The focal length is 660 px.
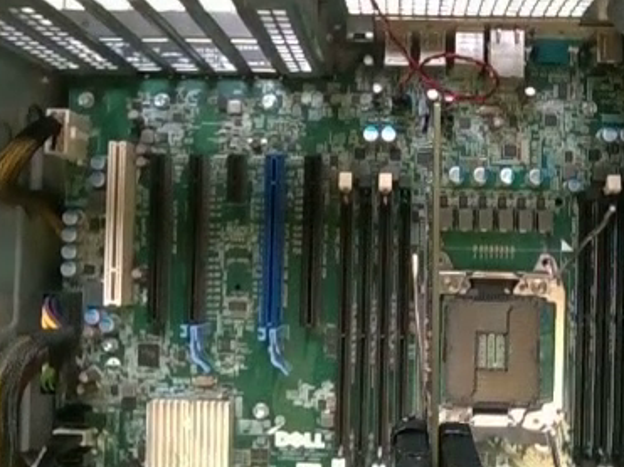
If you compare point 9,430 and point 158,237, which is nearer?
point 9,430

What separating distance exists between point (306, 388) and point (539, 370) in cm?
12.2

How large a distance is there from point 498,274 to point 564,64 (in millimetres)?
116

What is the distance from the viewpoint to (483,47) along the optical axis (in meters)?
0.319

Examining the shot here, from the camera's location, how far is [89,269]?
366 mm

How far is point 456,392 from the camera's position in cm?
33.7

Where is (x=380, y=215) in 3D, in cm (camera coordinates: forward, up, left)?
(34.6, 0.9, -3.6)

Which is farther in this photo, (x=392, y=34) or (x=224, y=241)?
(x=224, y=241)

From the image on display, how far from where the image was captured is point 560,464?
12.73 inches

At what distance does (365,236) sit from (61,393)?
0.180 m

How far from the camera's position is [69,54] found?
0.337 meters

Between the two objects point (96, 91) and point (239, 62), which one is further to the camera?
point (96, 91)

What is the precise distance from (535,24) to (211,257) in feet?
0.666

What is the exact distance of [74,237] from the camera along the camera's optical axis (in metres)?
0.363

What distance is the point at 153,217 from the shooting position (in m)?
0.359

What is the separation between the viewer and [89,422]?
0.363 meters

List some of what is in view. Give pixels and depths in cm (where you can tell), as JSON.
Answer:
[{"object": "ram", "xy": [431, 267]}, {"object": "green motherboard", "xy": [227, 350], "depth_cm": 35.6}]

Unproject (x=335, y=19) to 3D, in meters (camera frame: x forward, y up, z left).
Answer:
(0.325, 0.104, -0.012)
